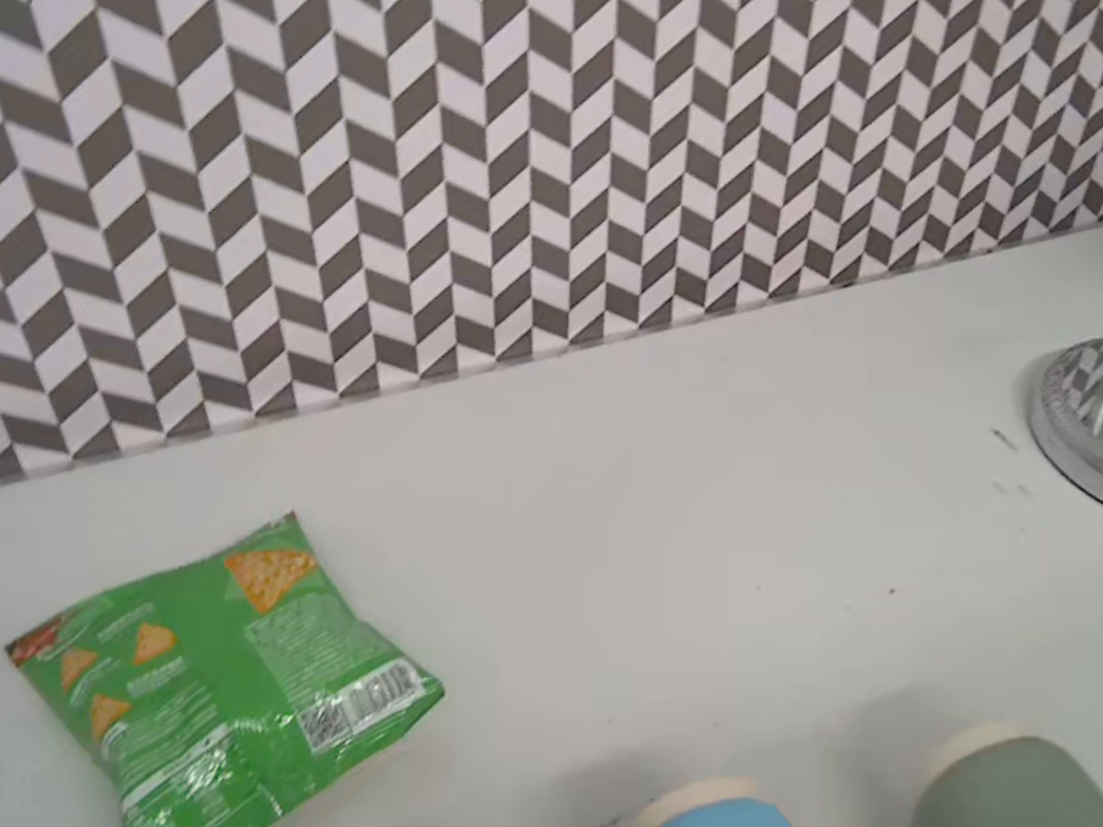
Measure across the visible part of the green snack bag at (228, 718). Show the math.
Actual size ≈ 11.9 cm
Opposite edges: (129, 583), (295, 809)
Size in pixels = √((295 − 129)² + (809 − 583)²) = 280 px
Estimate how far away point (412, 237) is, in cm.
54.1
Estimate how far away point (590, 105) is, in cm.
53.7
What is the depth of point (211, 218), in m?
0.493
